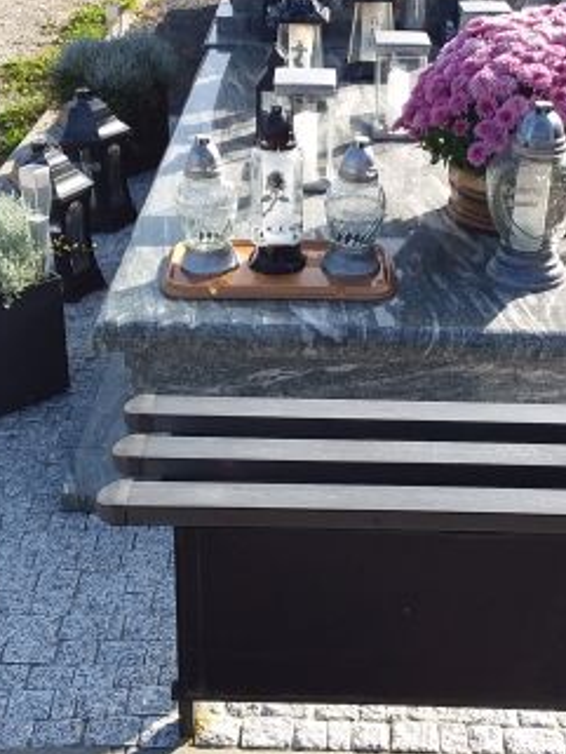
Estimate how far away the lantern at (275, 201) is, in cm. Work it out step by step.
Edges: (278, 105), (278, 277)
Actual size ≈ 31.6 cm
Size in the image = 277 - 105 = 172 px
Focal length ≈ 1210 px
Distance = focal length * actual size / size in the image = 1210 * 31.6 / 172 = 222.3 cm
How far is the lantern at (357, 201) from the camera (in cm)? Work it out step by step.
Edges: (356, 138), (352, 283)
Actual size ≈ 25.9 cm
Size in the image = sqrt((356 - 352)^2 + (283 - 138)^2) = 145 px
Distance = focal length * actual size / size in the image = 1210 * 25.9 / 145 = 216.1 cm
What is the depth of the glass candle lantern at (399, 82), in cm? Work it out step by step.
Edges: (395, 29), (392, 135)
Actual size ≈ 26.2 cm
Size in the image = sqrt((395 - 392)^2 + (135 - 29)^2) = 106 px
Distance = focal length * actual size / size in the image = 1210 * 26.2 / 106 = 299.1 cm
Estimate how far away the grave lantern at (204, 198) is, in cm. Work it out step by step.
Edges: (205, 135), (208, 279)
Actual size ≈ 27.3 cm
Size in the image = sqrt((208 - 205)^2 + (279 - 135)^2) = 144 px
Distance = focal length * actual size / size in the image = 1210 * 27.3 / 144 = 229.4 cm
